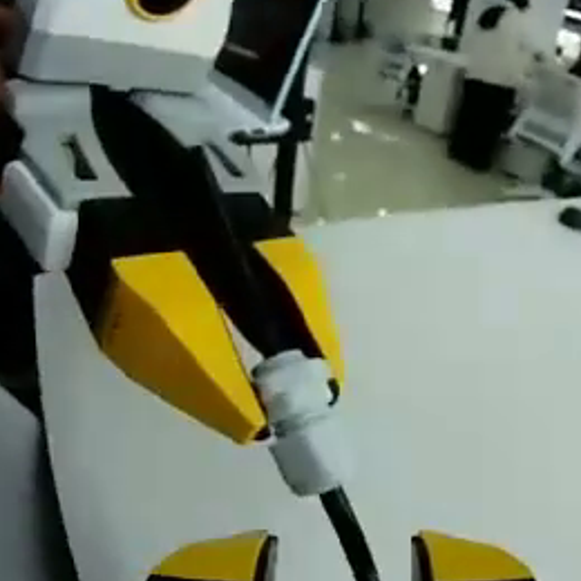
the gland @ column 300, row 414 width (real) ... 1.6 cm
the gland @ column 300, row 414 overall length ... 3.3 cm
